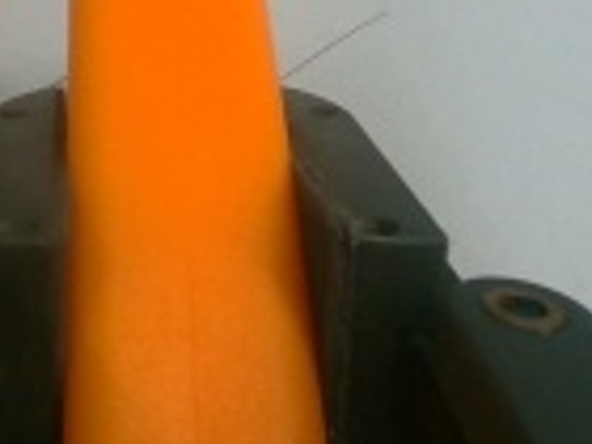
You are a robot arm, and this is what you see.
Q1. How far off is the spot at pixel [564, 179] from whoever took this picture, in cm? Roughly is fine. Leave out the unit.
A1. 20

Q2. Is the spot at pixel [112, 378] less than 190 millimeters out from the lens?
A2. yes

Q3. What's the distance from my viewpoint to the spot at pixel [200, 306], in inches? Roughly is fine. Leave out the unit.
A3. 3

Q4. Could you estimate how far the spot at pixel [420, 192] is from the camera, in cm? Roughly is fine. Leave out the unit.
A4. 19

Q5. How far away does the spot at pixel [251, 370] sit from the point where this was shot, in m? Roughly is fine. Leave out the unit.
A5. 0.08

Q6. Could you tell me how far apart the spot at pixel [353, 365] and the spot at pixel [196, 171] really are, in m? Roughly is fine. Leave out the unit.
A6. 0.02

